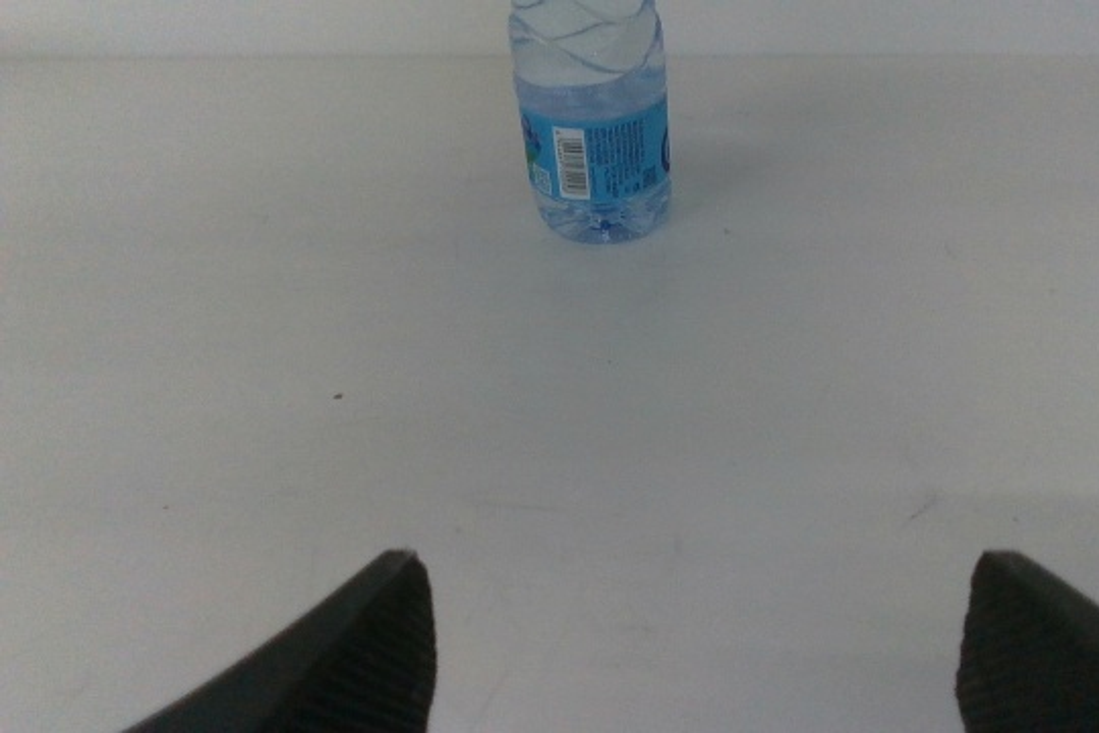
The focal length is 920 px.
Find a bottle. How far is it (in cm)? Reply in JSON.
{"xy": [585, 41], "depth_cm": 36.7}
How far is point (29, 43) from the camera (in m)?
0.64
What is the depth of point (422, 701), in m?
0.11
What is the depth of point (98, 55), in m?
0.64
